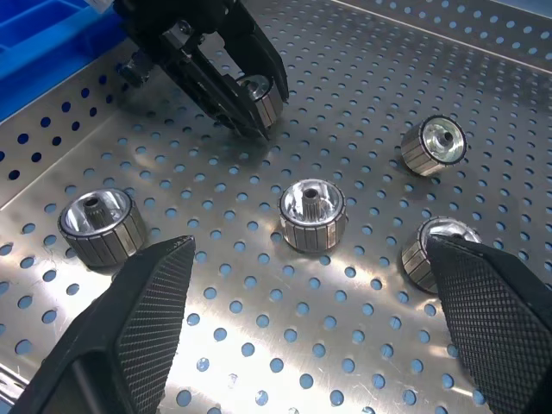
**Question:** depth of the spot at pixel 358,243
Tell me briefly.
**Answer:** The spot at pixel 358,243 is at a depth of 20.3 cm.

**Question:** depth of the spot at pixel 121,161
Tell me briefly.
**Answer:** The spot at pixel 121,161 is at a depth of 22.2 cm.

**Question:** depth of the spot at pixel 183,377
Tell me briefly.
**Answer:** The spot at pixel 183,377 is at a depth of 15.4 cm.

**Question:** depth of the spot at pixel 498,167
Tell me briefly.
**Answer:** The spot at pixel 498,167 is at a depth of 25.4 cm.

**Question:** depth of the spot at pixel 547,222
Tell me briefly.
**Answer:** The spot at pixel 547,222 is at a depth of 23.0 cm.

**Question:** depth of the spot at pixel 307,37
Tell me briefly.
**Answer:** The spot at pixel 307,37 is at a depth of 32.9 cm.

